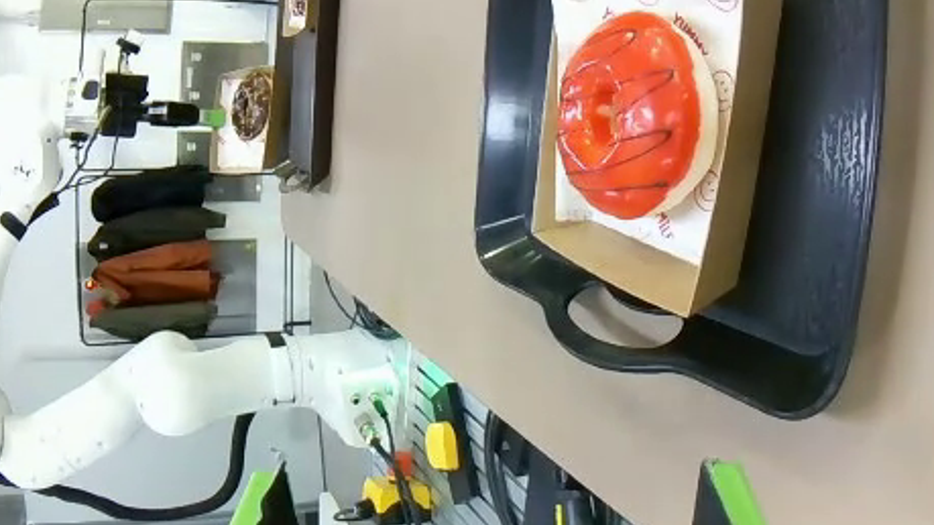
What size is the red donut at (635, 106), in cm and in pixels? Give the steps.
Real size: about 9.1 cm
Opposite edges: (637, 13), (637, 216)
Apparent size = 216 - 13 = 203 px
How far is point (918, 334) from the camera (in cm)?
22.9
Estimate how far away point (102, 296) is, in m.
3.996
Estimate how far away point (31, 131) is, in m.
0.825
